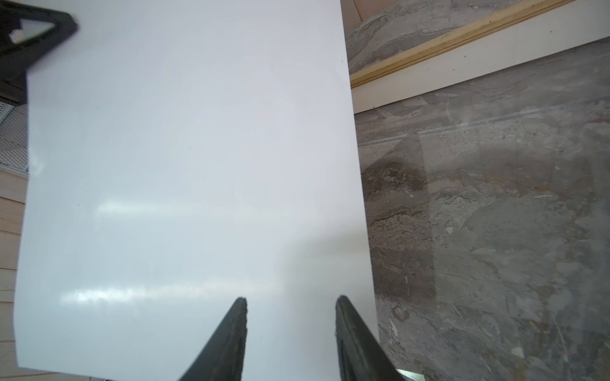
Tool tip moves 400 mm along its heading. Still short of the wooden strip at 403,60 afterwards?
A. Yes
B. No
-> B
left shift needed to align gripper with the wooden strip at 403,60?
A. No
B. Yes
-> A
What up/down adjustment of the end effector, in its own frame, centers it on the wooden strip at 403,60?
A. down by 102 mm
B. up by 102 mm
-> B
